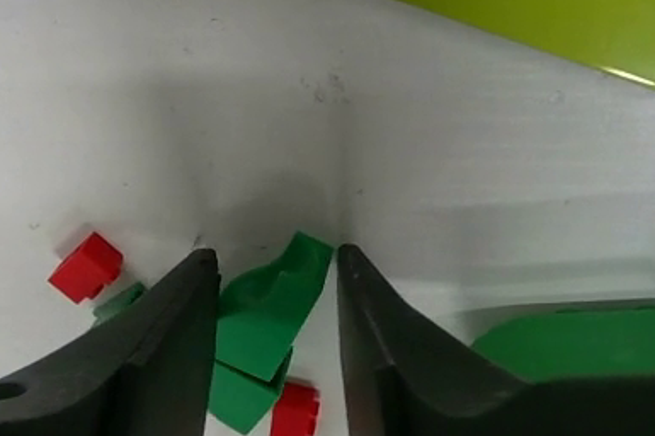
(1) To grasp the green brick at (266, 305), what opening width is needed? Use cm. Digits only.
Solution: 1.8
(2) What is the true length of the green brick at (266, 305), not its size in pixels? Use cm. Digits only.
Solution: 3.4
